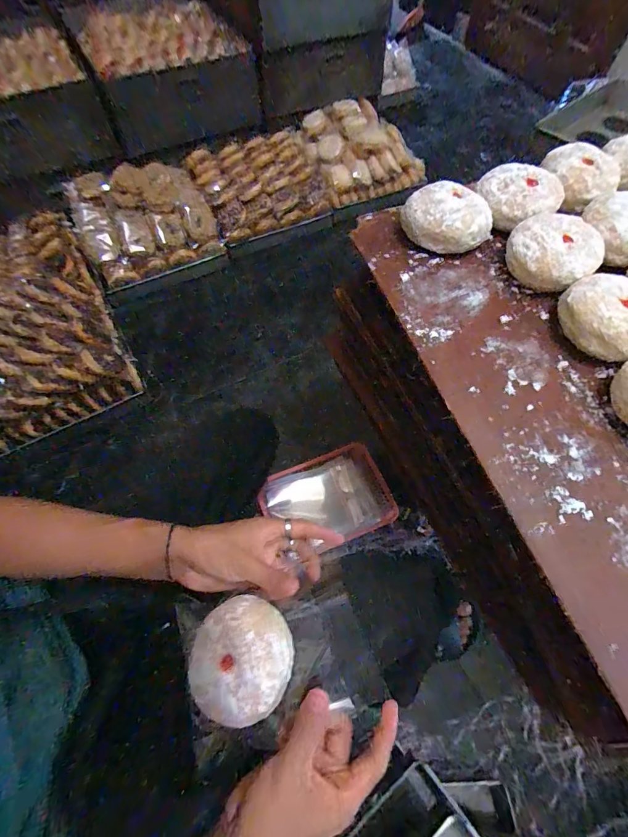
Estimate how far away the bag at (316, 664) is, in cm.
30.5
